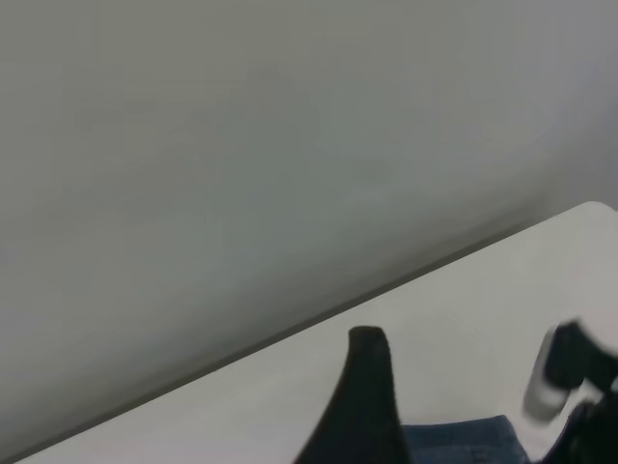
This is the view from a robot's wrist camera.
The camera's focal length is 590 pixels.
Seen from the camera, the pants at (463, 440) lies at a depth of 0.648 m.
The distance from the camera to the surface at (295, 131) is 0.615 m.
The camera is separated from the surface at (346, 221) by 0.779 m.
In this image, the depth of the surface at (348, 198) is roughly 0.746 m.
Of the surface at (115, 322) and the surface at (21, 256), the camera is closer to the surface at (21, 256).
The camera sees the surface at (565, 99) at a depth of 0.857 m.
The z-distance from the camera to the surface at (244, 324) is 0.819 m.
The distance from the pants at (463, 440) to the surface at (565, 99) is 0.509 m.
